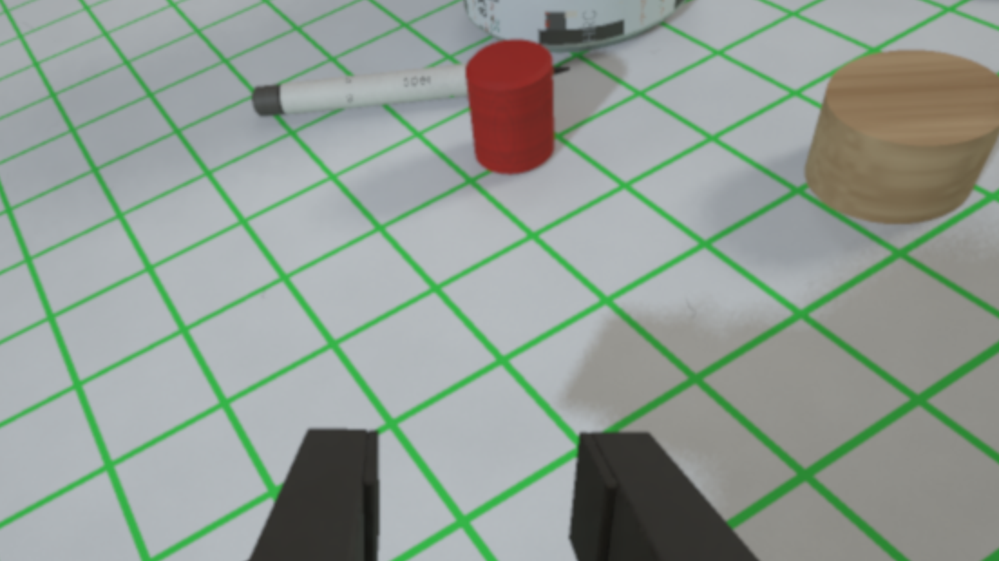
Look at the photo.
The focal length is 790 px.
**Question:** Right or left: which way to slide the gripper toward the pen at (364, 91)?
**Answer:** left

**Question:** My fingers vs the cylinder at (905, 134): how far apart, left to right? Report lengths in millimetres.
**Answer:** 96 to the right

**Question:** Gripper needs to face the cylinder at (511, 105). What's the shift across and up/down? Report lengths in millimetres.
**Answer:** 16 to the right, 46 up

